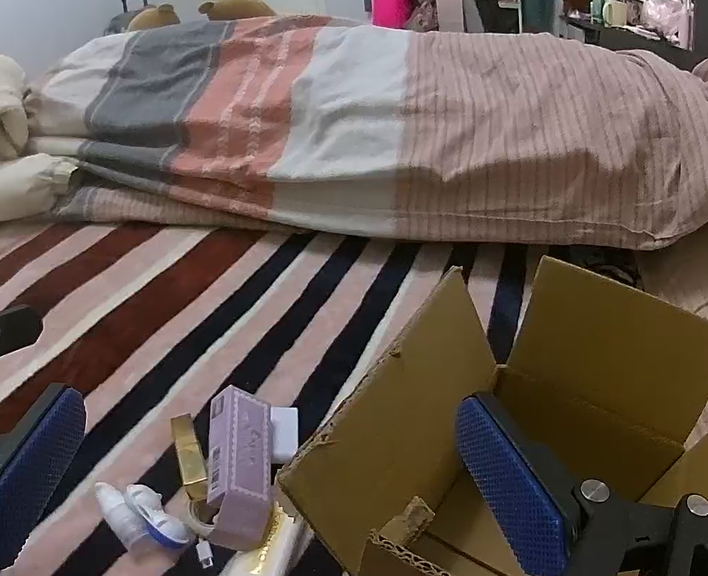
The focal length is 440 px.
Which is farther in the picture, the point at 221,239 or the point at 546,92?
the point at 221,239

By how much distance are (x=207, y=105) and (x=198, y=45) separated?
0.502 feet

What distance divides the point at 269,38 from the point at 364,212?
0.357 metres

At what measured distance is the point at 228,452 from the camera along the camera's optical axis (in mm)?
263

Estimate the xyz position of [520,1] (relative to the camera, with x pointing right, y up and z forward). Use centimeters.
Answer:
(109.0, 164.6, 209.6)

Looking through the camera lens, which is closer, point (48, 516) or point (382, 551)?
point (382, 551)

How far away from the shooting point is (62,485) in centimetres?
27.1

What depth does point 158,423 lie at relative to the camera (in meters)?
0.337

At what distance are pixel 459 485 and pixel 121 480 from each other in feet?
0.826

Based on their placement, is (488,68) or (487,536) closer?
(487,536)

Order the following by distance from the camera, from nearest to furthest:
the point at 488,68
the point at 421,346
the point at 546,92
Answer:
the point at 421,346 → the point at 546,92 → the point at 488,68

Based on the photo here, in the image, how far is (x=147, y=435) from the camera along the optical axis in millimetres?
326

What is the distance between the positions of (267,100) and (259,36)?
0.164 metres

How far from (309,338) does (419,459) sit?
0.832 feet

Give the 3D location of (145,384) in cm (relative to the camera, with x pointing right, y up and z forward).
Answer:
(-18.8, -9.2, 36.8)

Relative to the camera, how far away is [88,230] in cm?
58.6

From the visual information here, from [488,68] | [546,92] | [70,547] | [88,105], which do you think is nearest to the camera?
[70,547]

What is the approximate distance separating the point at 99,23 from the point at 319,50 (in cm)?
236.2

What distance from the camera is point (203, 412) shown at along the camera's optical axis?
35.2 centimetres

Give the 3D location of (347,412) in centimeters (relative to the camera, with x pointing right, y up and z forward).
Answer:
(-0.1, -4.5, 15.6)

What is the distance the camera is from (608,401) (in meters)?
0.222

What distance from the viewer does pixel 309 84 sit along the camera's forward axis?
556mm

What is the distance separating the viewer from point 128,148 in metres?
0.584
